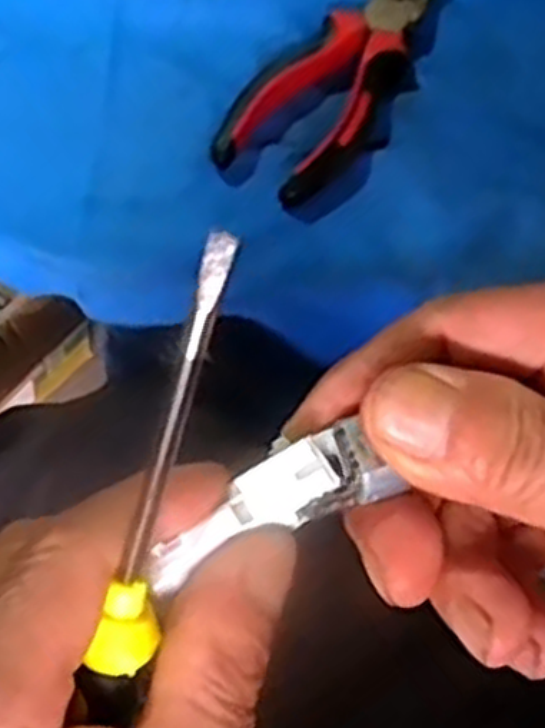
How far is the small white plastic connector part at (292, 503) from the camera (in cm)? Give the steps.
Endpoints: (146, 579), (391, 470)
Real span ≈ 6.0 cm
Span in pixels = √((391 − 146)² + (579 − 470)²) = 268 px
Focal length ≈ 1020 px
Depth = focal length × real span ÷ span in pixels = 1020 × 6.0 ÷ 268 = 22.8 cm
